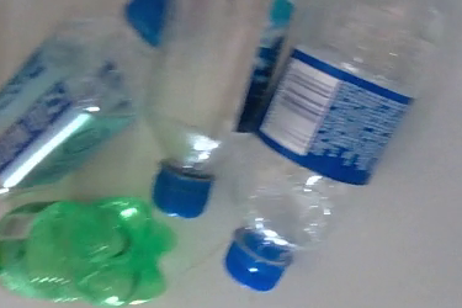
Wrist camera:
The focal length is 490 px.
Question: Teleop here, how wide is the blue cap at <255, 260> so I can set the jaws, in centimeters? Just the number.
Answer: 2.8

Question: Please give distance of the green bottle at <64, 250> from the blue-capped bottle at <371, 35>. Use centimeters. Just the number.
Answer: 18.8

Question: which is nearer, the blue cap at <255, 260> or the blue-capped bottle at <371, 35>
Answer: blue-capped bottle

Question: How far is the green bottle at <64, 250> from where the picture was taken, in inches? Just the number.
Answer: 10.4

